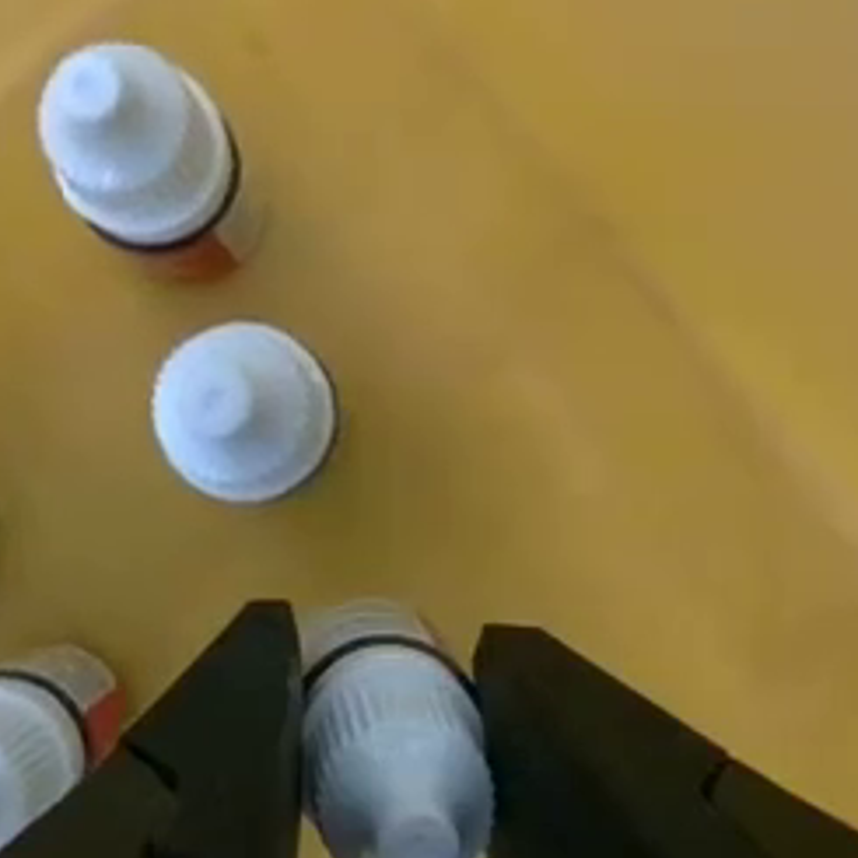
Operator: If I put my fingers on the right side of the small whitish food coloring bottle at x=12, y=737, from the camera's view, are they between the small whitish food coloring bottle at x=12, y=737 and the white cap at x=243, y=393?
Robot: yes
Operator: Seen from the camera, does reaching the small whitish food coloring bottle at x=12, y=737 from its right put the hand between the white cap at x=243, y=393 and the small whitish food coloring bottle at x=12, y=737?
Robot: yes
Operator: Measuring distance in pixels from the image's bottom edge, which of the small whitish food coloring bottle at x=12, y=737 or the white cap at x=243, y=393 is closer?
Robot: the small whitish food coloring bottle
